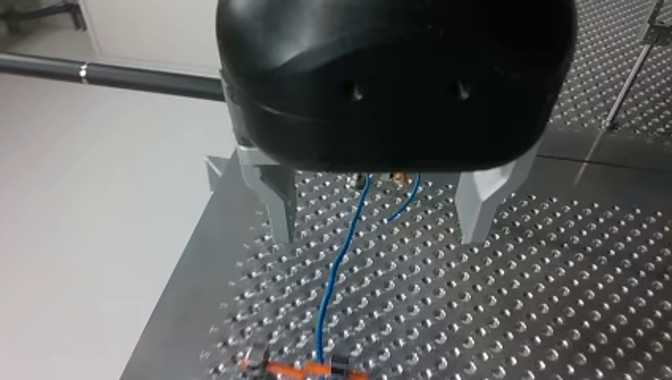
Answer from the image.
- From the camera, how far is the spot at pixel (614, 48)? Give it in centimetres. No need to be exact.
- The camera is 72 cm from the spot at pixel (614, 48).
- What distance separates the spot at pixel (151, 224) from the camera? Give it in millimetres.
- Close to 1343 mm.
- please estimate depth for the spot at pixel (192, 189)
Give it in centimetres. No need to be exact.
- It's roughly 145 cm from the lens.
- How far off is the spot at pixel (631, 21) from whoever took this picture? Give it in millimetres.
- About 794 mm from the camera.
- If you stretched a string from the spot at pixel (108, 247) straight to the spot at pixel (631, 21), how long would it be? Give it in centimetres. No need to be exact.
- That's roughly 127 cm.
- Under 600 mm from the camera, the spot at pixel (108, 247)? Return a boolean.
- False
